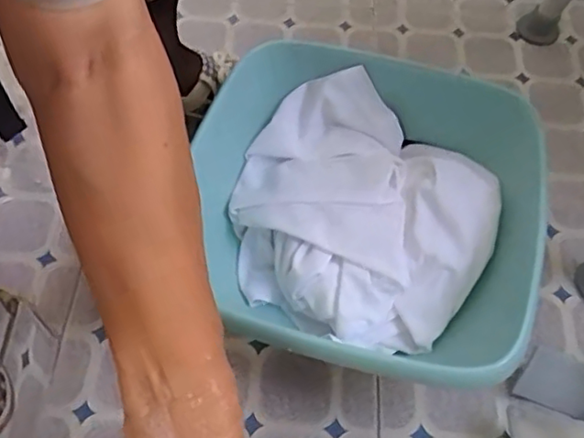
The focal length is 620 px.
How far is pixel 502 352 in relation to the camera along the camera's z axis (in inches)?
18.89

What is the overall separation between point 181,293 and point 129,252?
0.115 ft

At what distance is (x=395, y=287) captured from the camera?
1.855ft

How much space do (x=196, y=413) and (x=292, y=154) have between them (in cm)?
39.0

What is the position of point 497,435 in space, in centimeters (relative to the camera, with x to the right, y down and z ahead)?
(18.2, 19.2, 54.5)

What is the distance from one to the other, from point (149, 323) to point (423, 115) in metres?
0.432

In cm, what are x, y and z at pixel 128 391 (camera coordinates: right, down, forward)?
(-8.6, 9.1, 32.4)

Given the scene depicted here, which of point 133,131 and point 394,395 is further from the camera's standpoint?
point 394,395

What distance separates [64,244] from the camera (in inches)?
25.15

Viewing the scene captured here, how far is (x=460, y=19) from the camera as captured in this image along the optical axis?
33.48 inches

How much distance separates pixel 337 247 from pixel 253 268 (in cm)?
9.1

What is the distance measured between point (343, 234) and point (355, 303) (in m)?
0.070

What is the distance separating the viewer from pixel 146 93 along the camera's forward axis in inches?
12.97

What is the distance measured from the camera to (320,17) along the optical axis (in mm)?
845

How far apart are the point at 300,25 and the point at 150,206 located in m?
0.576

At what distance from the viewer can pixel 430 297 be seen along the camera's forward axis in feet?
1.871

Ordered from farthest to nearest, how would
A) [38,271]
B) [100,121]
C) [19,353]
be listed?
[38,271] → [19,353] → [100,121]

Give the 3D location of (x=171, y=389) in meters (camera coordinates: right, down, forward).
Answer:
(-0.062, 0.088, 0.318)

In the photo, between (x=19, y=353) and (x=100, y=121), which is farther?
(x=19, y=353)

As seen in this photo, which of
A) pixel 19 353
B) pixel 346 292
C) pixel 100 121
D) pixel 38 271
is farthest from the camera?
pixel 38 271

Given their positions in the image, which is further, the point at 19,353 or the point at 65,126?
the point at 19,353

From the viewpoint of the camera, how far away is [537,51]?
82.6cm

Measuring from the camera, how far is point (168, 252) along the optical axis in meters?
0.328
